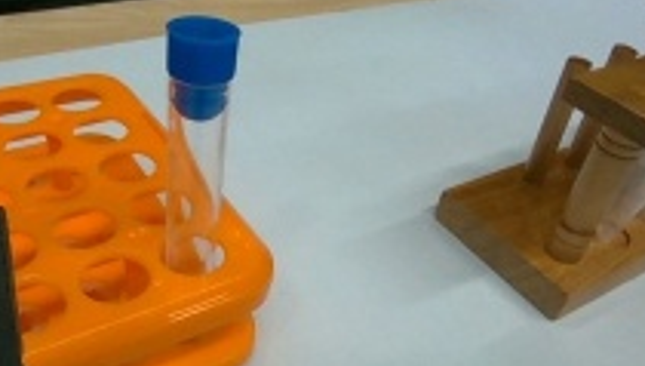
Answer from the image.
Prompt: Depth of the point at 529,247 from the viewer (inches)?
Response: 10.4 inches

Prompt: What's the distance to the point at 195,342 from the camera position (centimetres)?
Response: 18.6 centimetres

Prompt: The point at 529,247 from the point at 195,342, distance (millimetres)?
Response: 141 millimetres

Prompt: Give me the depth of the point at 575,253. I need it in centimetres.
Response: 25.7 centimetres

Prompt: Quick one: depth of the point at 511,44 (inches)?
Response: 18.1 inches

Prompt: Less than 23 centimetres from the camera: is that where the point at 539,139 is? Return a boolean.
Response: False

